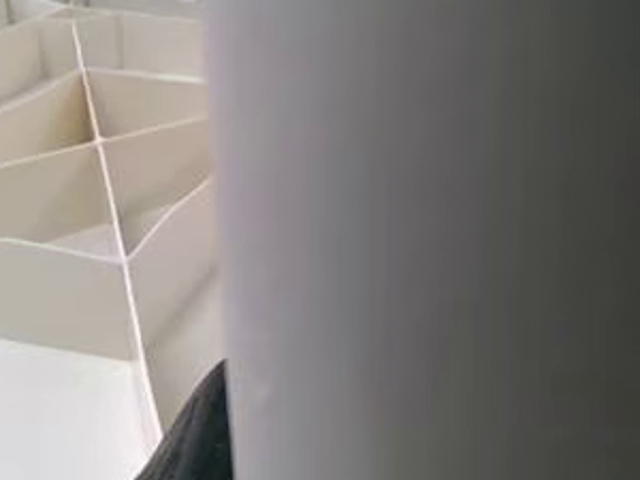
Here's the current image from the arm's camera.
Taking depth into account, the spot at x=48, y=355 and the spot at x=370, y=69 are 20.8 cm apart.
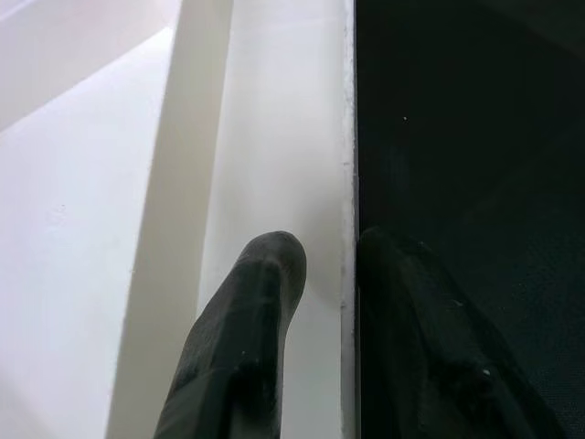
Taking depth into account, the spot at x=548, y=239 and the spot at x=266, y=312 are 10.6 cm apart.
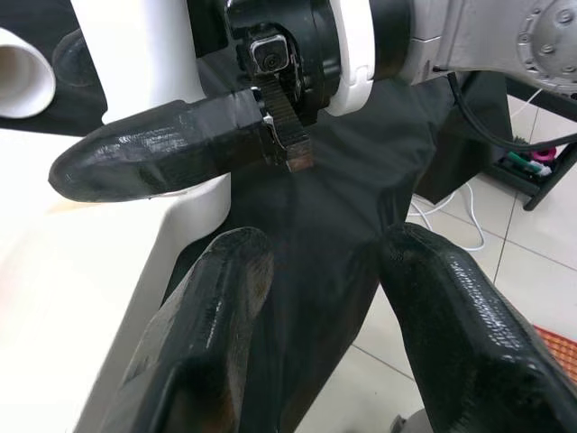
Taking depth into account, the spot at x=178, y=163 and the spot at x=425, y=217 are 101.8 cm apart.
